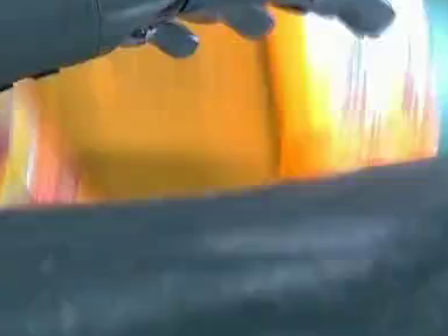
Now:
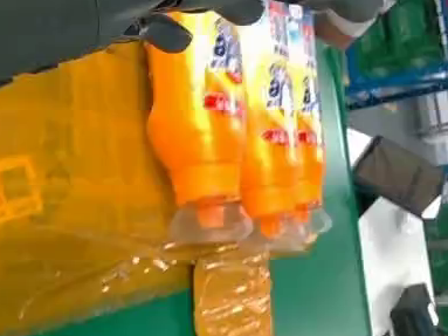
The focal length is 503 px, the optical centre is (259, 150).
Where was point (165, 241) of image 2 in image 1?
hidden
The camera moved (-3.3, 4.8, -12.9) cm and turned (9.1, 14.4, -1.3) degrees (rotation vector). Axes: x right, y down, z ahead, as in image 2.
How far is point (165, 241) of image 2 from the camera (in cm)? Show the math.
Same point in image 1: hidden, so can't triangulate
Depth: about 37.8 cm
